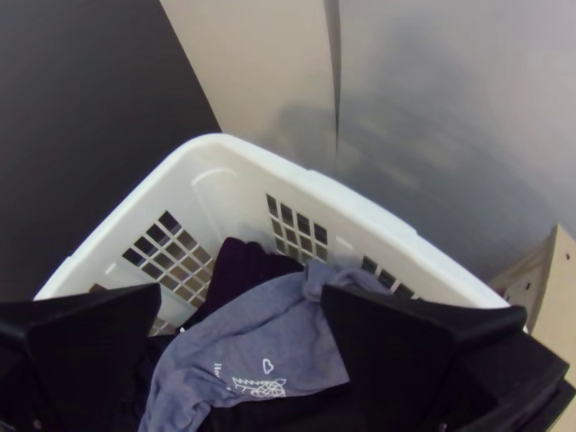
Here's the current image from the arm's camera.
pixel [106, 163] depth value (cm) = 70.2
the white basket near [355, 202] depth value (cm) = 21.9
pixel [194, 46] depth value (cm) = 66.9
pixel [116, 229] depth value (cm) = 26.5
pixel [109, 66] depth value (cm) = 56.3
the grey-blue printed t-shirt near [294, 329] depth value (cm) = 26.1
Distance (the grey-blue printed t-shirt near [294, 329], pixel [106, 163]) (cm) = 76.3
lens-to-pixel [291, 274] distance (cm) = 30.8
